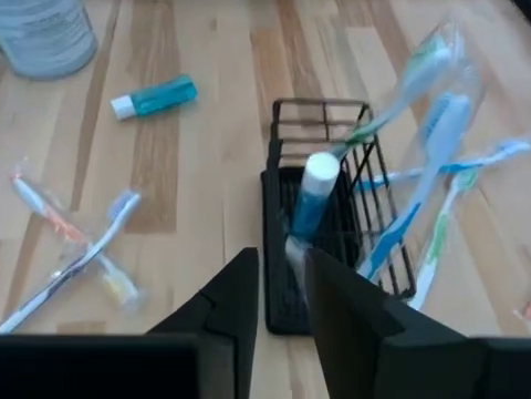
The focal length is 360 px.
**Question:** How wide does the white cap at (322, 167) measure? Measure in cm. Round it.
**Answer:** 2 centimeters

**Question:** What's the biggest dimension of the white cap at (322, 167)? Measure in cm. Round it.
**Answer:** 3 centimeters

